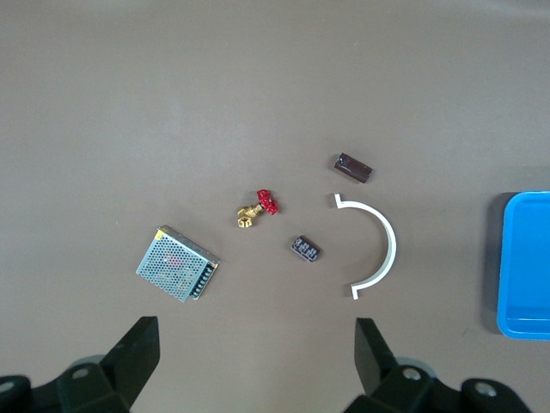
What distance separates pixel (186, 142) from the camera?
About 62.9cm.
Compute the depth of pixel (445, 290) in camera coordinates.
About 61.9cm.
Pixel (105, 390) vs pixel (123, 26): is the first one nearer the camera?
Yes.
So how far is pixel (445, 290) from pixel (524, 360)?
About 20.0cm.
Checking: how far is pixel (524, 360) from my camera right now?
About 62.2cm.
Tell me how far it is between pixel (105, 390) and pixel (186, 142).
About 57.8cm.
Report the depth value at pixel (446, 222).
About 60.5cm.
